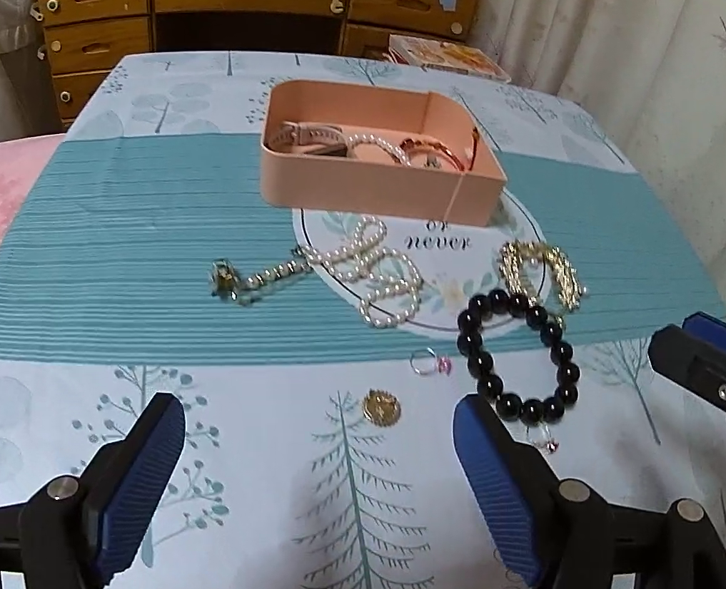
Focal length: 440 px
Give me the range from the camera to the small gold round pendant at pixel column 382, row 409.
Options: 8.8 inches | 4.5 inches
8.8 inches
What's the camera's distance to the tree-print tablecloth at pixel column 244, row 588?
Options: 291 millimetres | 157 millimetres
157 millimetres
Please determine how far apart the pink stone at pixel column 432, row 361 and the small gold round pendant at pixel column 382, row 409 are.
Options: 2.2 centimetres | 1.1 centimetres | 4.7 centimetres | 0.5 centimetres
4.7 centimetres
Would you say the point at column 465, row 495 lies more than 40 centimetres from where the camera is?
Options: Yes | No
No
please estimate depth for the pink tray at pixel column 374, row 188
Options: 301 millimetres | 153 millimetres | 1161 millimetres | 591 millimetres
301 millimetres
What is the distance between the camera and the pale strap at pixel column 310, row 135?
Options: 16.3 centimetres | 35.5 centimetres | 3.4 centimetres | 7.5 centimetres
35.5 centimetres
